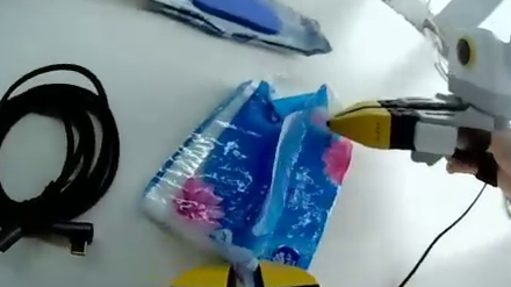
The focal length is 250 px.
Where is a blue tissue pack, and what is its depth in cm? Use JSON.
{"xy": [249, 179], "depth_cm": 14.9}
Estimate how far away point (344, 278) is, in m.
0.154
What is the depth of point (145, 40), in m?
0.192
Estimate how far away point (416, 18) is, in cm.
146.2
